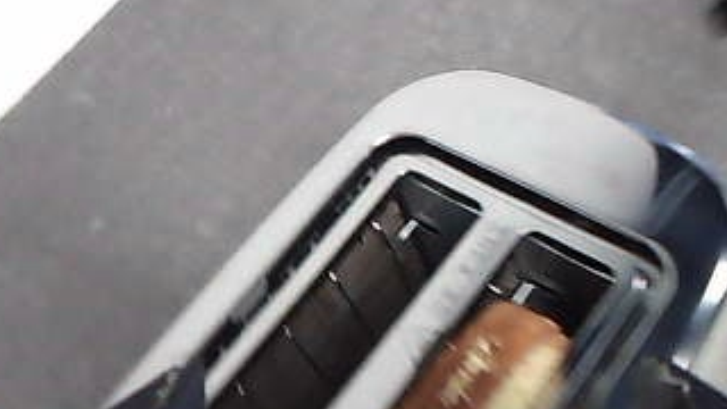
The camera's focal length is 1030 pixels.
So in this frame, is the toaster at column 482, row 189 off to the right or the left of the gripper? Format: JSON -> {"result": "right"}
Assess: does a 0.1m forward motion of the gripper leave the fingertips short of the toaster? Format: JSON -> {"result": true}
